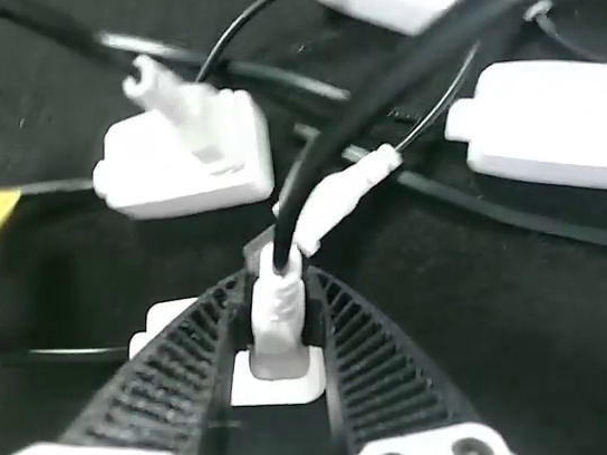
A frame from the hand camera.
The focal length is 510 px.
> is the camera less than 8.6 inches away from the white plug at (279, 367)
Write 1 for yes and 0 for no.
1
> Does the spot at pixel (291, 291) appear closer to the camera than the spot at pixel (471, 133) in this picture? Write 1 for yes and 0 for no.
1
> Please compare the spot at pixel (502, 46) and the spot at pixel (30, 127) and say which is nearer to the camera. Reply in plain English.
Looking at the spot at pixel (502, 46) and the spot at pixel (30, 127), what sits nearer the lens is the spot at pixel (502, 46).
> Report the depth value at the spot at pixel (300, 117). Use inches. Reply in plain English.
Looking through the camera, the spot at pixel (300, 117) is about 6.6 inches away.
